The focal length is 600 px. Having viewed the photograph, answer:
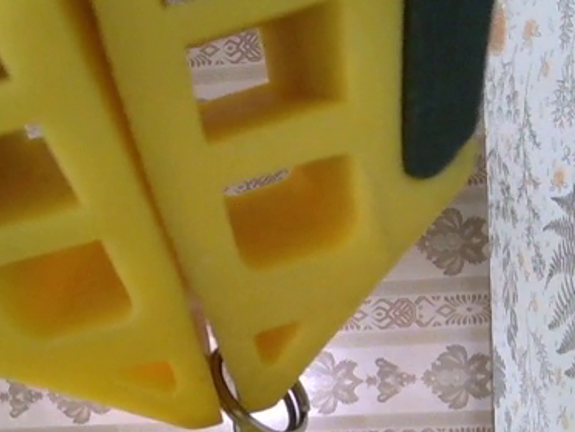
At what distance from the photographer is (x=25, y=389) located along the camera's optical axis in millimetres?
636

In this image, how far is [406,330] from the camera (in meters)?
0.63

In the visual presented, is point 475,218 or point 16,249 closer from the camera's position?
point 16,249

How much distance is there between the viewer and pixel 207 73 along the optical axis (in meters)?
0.62

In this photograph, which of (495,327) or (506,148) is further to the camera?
(495,327)

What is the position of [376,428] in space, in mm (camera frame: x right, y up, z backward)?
(95, -226, -637)

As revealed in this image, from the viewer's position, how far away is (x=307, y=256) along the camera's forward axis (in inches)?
2.47

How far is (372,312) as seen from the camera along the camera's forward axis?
2.074ft

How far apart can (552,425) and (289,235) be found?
47.0cm

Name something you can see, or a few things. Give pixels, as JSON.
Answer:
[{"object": "key ring", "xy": [262, 421]}]

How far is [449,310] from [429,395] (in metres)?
0.09

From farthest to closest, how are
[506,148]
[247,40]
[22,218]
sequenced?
[247,40], [506,148], [22,218]

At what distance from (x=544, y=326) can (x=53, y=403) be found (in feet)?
1.64

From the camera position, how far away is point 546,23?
0.44m

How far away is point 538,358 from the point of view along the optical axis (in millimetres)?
482

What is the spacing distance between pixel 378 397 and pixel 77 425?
33.1cm

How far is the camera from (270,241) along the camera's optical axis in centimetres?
6.5

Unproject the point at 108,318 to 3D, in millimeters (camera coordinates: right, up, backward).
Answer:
(-18, -11, -60)
